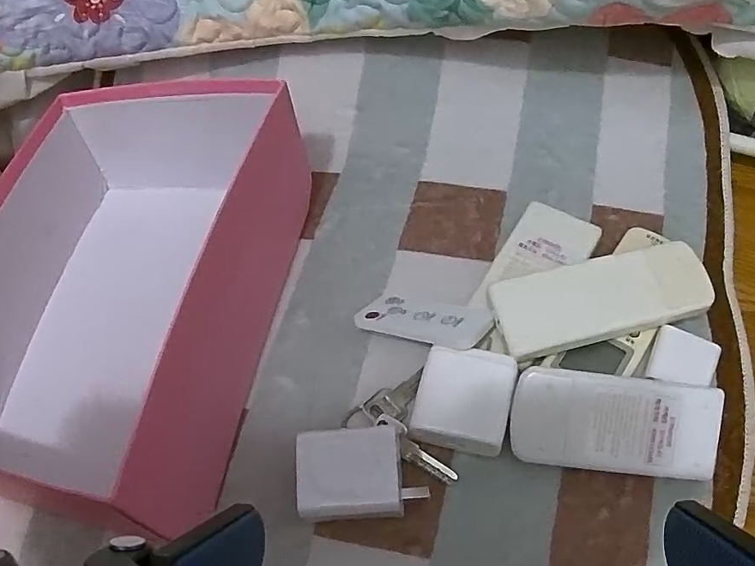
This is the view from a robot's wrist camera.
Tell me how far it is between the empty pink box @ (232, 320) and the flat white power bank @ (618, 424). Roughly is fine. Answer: As the crow flies, the empty pink box to the flat white power bank is 23 cm.
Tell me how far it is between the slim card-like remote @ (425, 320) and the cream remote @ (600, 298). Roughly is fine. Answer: As the crow flies, the slim card-like remote @ (425, 320) to the cream remote @ (600, 298) is 11 cm.
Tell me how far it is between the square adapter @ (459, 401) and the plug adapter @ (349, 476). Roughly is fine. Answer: As the crow flies, the square adapter @ (459, 401) to the plug adapter @ (349, 476) is 7 cm.
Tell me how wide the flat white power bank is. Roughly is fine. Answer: Side to side, the width of the flat white power bank is about 5 cm.
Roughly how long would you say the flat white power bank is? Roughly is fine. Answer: The physical length of the flat white power bank comes to roughly 12 cm.
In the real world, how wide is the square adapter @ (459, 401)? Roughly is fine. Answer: For the square adapter @ (459, 401), the width is 5 cm.
